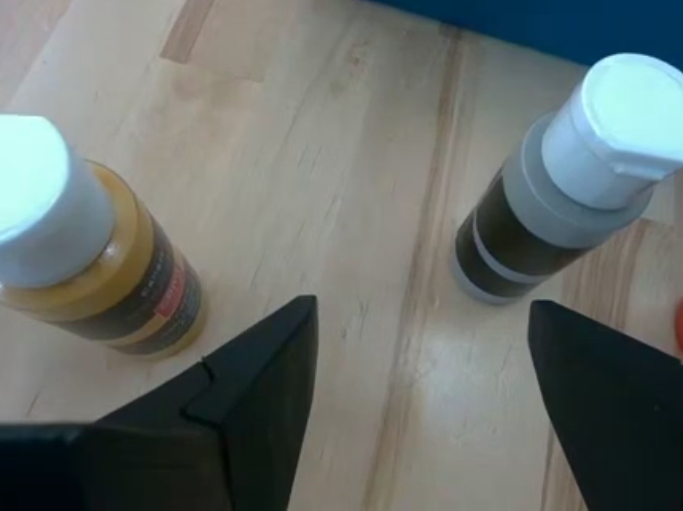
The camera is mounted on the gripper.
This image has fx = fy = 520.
(1) Should the gripper move right or left so that it ends up closer to the yellow-brown bottle at pixel (42, 241)?
Solution: left
(2) Is the dark olive bottle at pixel (573, 177) within a 2.8 inches straight-line reach from the fingertips of the gripper?
Solution: yep
